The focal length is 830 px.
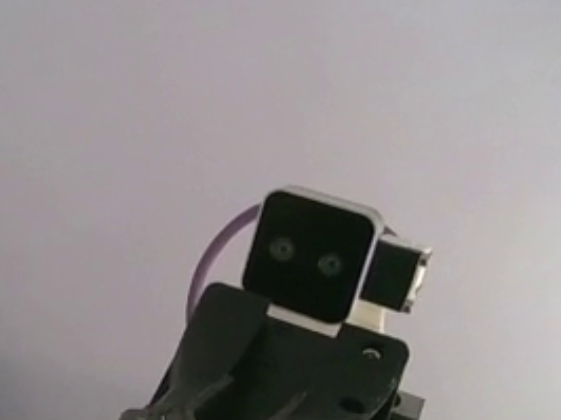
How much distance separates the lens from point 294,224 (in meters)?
0.299

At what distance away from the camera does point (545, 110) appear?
2.701ft

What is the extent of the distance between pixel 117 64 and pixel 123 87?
23 millimetres

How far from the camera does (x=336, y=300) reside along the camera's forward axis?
0.983 feet

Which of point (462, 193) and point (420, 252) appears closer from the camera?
point (420, 252)

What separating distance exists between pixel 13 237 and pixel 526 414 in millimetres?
528

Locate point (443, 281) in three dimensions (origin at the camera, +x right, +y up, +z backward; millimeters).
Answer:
(154, -70, -816)

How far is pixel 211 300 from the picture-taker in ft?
0.869

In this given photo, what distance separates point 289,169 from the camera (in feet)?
2.675

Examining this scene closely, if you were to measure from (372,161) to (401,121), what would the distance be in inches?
1.81

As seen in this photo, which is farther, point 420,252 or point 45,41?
point 45,41

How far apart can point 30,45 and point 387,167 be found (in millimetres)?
367

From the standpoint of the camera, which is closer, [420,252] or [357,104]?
[420,252]

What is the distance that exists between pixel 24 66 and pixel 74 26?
6.3 cm

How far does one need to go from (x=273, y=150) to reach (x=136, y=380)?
0.260 m

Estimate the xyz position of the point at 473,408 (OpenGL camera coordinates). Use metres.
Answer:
(0.185, -0.192, -0.812)

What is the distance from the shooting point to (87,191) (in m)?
0.804

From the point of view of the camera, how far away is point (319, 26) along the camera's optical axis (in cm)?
82.2

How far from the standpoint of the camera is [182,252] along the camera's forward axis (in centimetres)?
80.5

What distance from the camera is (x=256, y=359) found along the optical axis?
0.820 feet

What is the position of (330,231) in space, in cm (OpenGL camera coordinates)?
(1.7, -0.8, -29.7)
